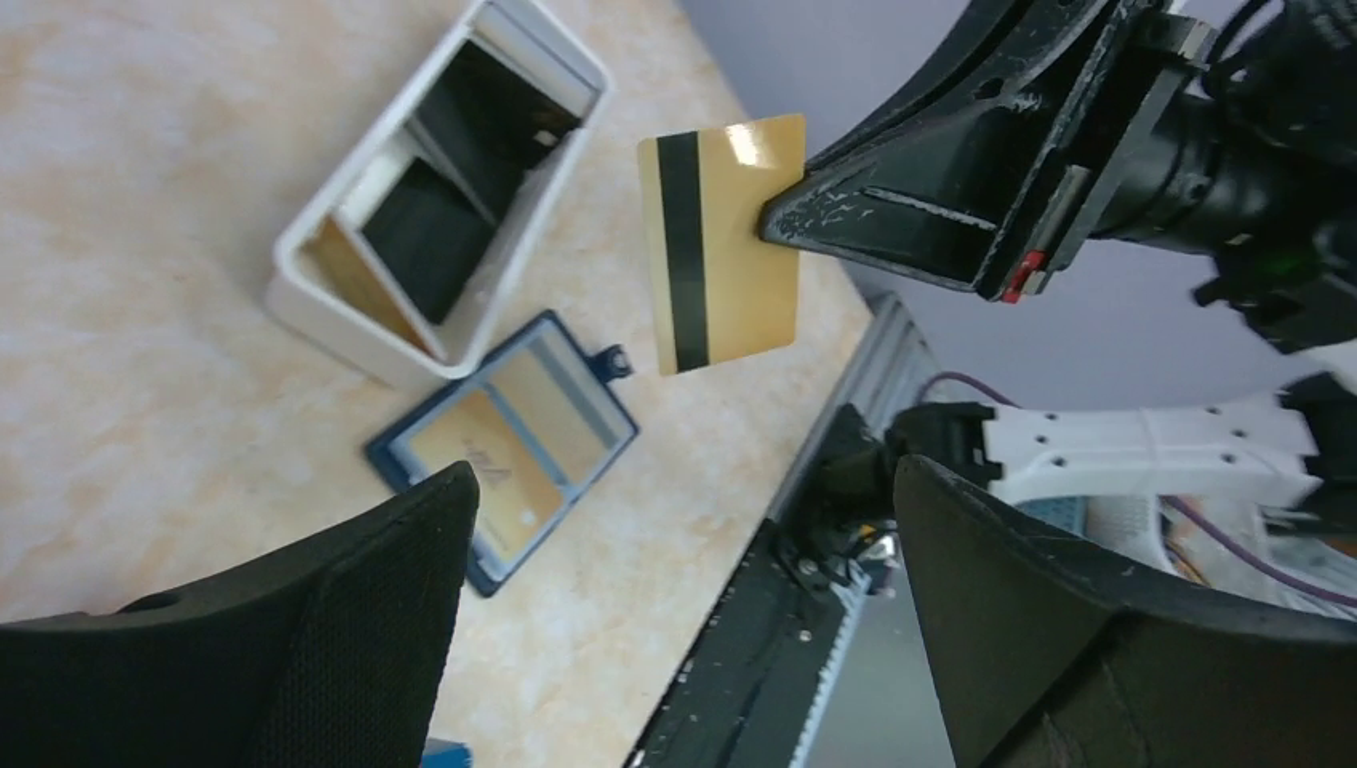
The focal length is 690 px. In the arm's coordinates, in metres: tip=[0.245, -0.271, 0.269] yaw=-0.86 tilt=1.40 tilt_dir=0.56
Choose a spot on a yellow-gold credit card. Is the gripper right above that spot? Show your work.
Yellow-gold credit card: at (714, 172)
Going straight down, the gripper lands at: (323, 611)
Gap right in the picture ~ 0.014 m
Gap up in the picture ~ 0.101 m
Picture right, in the arm's axes = (cos(yaw), sin(yaw)) = (cos(-0.86), sin(-0.86)) = (0.652, -0.758)
Picture up, in the arm's axes = (-sin(yaw), cos(yaw)) = (0.758, 0.652)
Move = gap right * picture right + gap up * picture up = 0.014 * (0.652, -0.758) + 0.101 * (0.758, 0.652) = (0.086, 0.055) m
Target = tip + move = (0.245, -0.271) + (0.086, 0.055) = (0.331, -0.216) m
Length of the move = sqrt(0.086**2 + 0.055**2) = 0.102 m
Lined up (within 0.02 m)? 0.102 >= 0.02, so no
